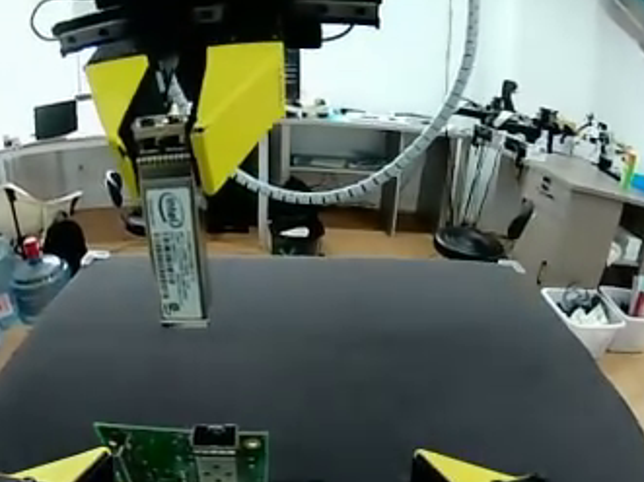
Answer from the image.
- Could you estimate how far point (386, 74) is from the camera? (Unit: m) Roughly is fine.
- It's 2.6 m away.
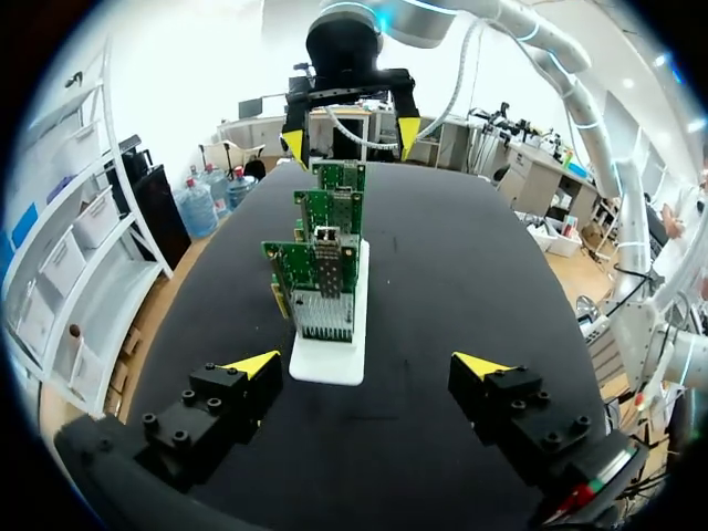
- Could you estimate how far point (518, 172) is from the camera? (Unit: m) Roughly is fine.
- It's 1.5 m away.
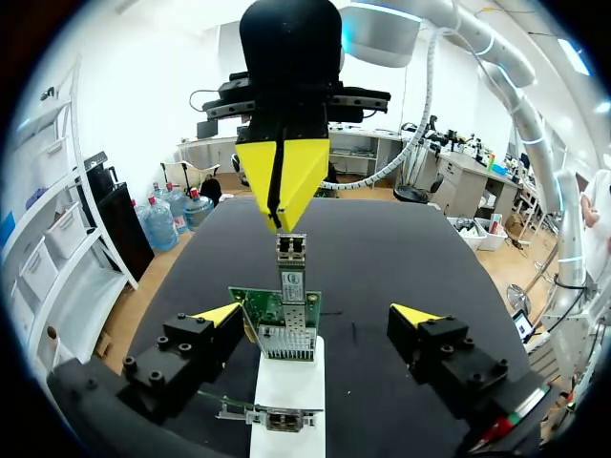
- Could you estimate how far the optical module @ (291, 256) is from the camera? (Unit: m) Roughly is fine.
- It's 0.1 m away.
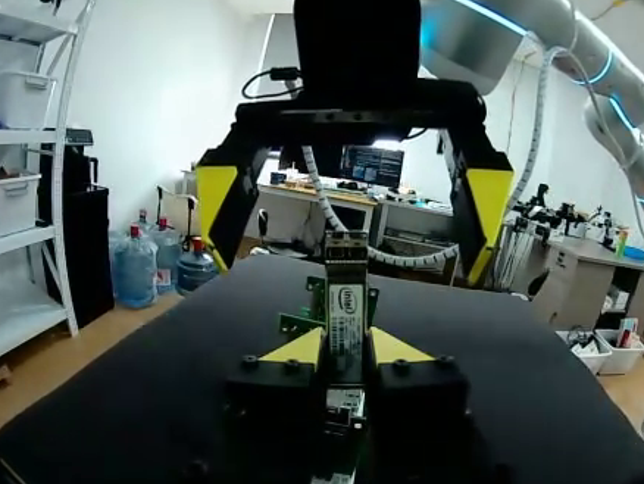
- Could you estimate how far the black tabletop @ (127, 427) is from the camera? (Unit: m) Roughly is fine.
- It's 0.2 m away.
